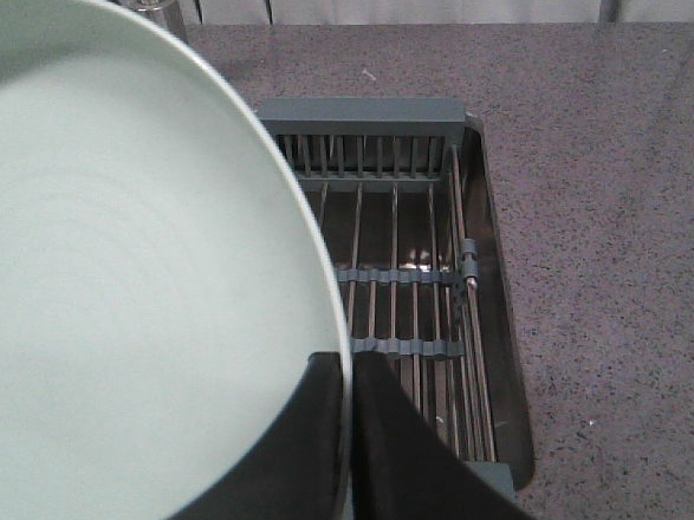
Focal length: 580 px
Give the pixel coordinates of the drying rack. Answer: (x=397, y=268)
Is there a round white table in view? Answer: No.
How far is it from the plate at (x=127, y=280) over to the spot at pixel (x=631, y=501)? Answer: Roughly 265 millimetres.
